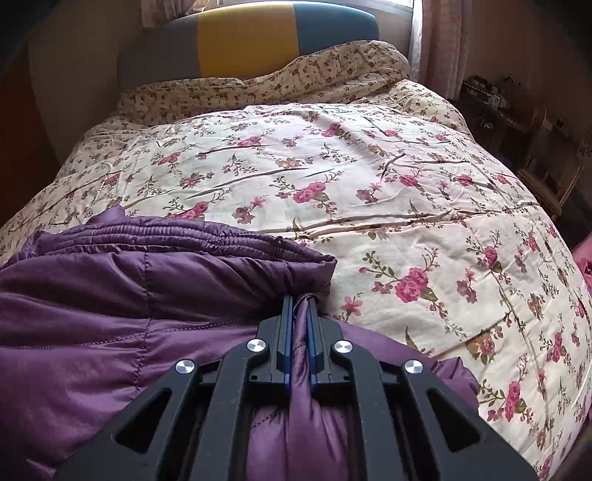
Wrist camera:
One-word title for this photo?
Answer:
Bedroom
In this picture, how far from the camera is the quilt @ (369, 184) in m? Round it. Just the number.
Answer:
0.20
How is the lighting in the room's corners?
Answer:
Dim and shadowy
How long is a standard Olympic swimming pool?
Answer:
A standard Olympic swimming pool is 50 metres long.
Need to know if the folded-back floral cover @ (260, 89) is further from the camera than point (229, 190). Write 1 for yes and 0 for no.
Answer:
1
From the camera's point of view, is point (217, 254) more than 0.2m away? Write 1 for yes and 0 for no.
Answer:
0
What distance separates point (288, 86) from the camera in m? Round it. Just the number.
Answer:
0.72
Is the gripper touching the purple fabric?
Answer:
Yes, its jaws are pinching the purple fabric.
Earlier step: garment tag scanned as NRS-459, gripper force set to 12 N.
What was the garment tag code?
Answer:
The garment tag code was NRS-459.
